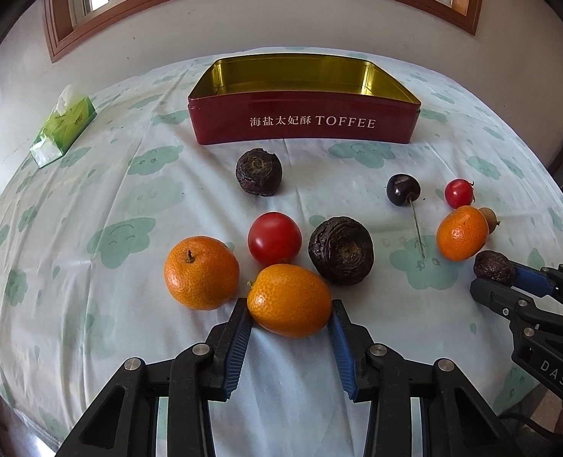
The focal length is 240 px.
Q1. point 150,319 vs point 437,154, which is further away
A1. Point 437,154, it's more distant.

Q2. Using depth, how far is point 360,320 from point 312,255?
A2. Around 0.047 meters.

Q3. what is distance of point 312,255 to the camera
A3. It's 0.125 meters away.

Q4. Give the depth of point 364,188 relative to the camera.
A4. Roughly 0.180 meters from the viewpoint.

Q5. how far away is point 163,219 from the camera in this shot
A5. Point 163,219 sits about 0.165 meters away.

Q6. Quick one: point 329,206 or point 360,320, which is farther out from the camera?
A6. The more distant is point 329,206.

